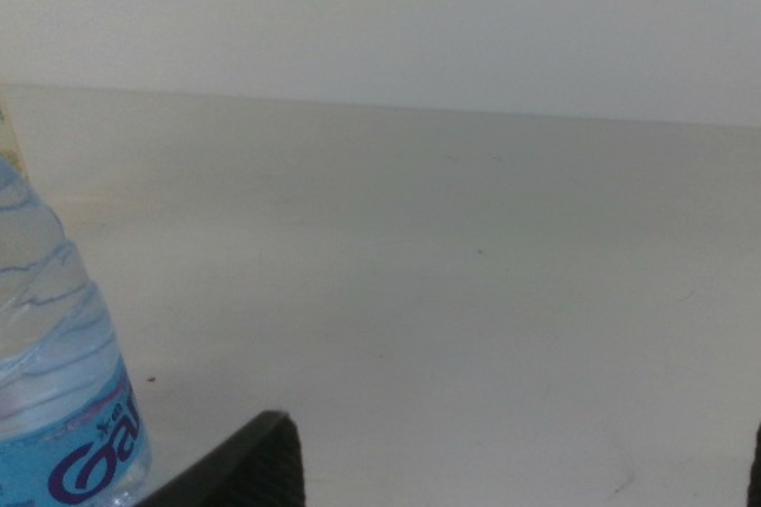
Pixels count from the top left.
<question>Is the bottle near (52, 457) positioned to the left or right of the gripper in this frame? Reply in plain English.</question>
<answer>To reach the bottle near (52, 457), the hand has to go left.</answer>
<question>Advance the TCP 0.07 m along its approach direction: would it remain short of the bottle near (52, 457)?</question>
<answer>yep</answer>
